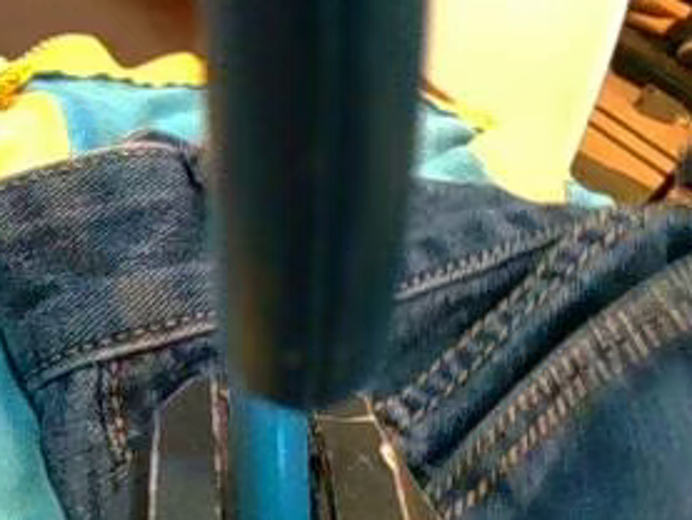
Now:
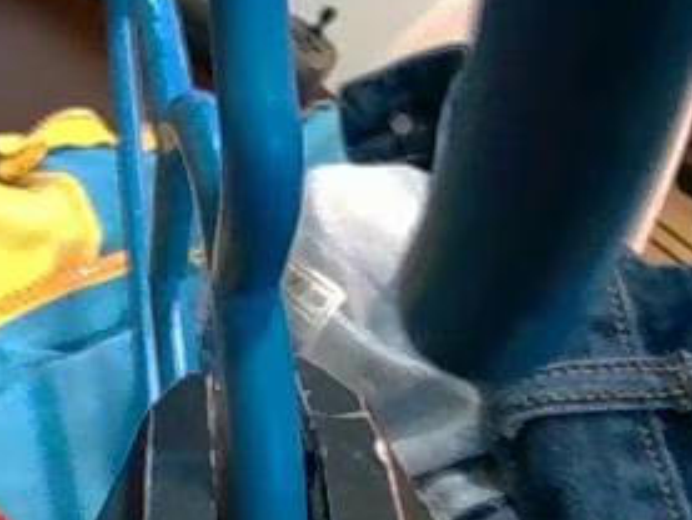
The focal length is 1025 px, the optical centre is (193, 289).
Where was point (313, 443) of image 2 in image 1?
on the gripper
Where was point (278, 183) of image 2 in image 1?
moved
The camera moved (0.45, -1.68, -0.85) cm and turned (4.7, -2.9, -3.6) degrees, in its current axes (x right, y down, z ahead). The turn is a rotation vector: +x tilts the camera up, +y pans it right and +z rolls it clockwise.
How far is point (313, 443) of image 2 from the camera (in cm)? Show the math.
In image 1: it moves with the camera, so can't triangulate
Estimated depth ≈ 8.6 cm
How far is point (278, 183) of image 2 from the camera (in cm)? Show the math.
In image 1: it moved, so can't triangulate
Estimated depth ≈ 7.6 cm
